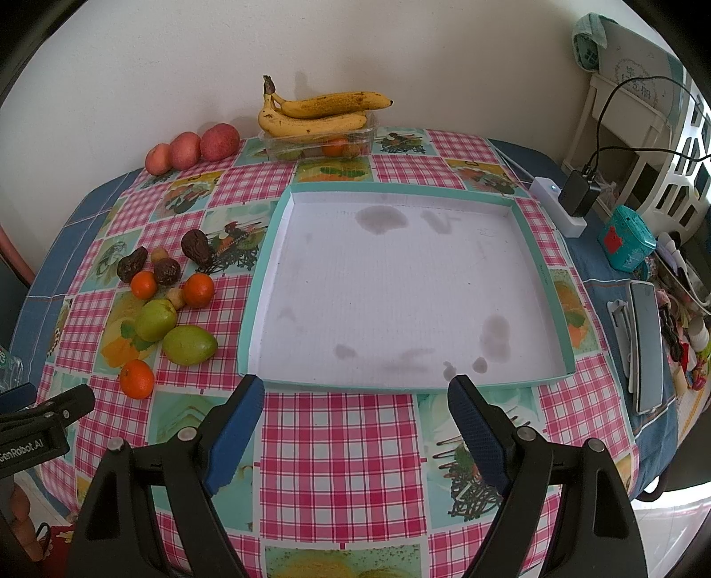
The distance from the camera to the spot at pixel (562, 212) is 11.9in.
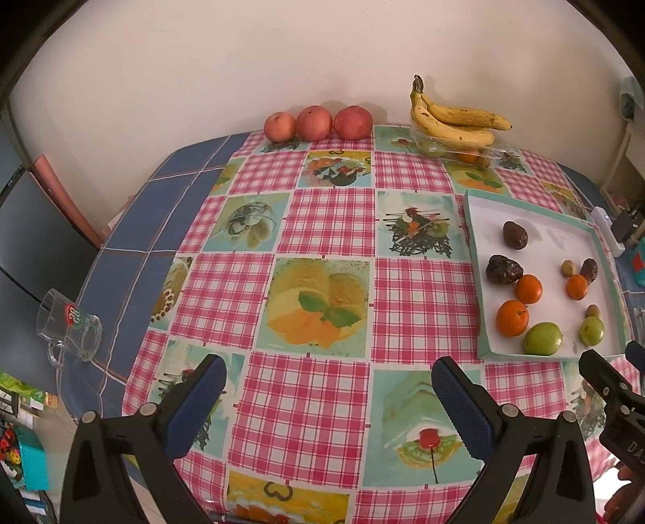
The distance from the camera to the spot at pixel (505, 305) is 8.2in.
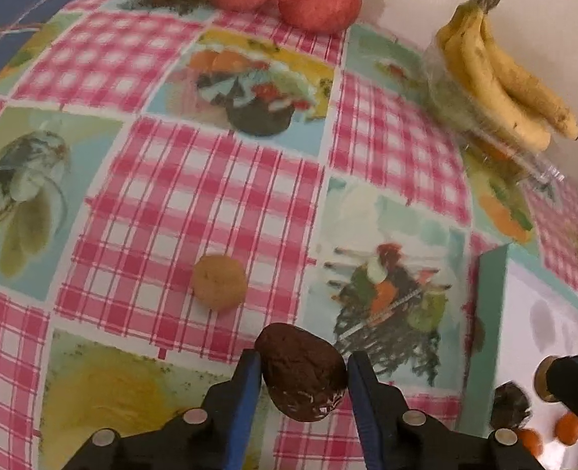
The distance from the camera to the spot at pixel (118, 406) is 4.4in.
